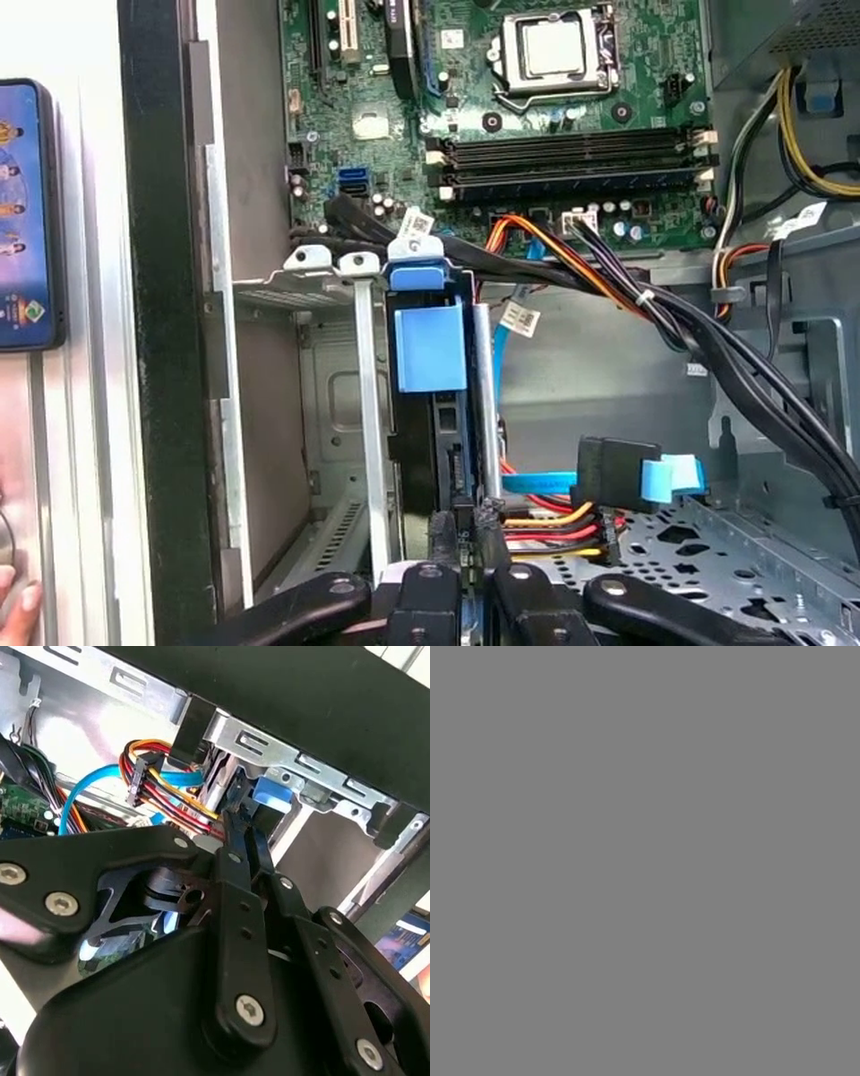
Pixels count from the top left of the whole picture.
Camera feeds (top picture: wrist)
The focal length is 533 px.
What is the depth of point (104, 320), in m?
0.330
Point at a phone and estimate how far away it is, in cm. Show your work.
Position in the image: (28, 216)
Edge pixels: (33, 80), (33, 351)
Size in pixels = 351 - 80 = 271 px
Physical size ≈ 16.4 cm
Depth = focal length × physical size / size in pixels = 533 × 16.4 / 271 = 32.3 cm
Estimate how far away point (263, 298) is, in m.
0.228
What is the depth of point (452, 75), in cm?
30.7
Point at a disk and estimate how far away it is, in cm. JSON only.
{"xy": [430, 343], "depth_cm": 16.6}
